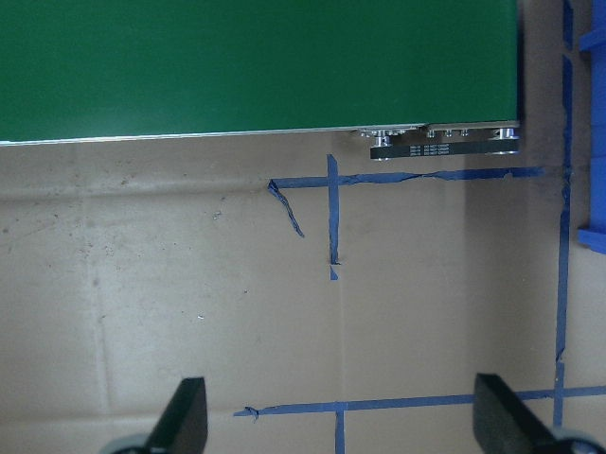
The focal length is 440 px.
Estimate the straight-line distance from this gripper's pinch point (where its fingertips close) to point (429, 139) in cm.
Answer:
28.0

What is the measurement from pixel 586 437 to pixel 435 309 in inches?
9.15

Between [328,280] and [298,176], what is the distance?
0.112m

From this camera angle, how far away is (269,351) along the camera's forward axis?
0.465 m

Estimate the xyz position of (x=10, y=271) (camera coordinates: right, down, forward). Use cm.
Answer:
(-30.0, 4.6, 44.7)

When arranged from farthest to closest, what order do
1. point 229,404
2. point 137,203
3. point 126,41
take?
point 229,404
point 137,203
point 126,41

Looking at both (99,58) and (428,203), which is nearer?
(99,58)

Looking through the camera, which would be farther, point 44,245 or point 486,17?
point 44,245

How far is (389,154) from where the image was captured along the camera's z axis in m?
0.399

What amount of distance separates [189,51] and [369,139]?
0.612ft

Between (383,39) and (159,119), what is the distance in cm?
19.6

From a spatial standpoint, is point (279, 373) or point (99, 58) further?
point (279, 373)

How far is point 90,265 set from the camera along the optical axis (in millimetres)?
448

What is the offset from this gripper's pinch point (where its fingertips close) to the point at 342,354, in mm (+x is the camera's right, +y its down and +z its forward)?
(28, 78, 307)

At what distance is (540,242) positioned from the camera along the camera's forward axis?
1.506ft

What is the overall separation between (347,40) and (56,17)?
0.236 meters

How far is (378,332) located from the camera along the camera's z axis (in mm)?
466

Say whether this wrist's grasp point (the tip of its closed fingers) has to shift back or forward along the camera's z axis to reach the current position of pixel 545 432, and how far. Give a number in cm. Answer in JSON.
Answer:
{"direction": "back", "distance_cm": 4.8}

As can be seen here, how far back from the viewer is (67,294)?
17.77 inches

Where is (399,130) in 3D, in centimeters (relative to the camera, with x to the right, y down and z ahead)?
(8.1, -8.3, 38.1)

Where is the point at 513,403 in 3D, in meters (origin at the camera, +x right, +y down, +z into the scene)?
(0.058, 0.049, 0.123)

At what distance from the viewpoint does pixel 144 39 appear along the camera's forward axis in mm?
358

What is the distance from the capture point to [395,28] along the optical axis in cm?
36.2

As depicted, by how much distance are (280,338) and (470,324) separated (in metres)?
0.201

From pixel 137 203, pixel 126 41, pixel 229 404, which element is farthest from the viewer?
pixel 229 404

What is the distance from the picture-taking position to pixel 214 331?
46.1cm

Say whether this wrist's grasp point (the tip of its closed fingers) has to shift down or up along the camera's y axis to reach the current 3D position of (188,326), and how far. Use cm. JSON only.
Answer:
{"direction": "down", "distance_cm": 4.7}
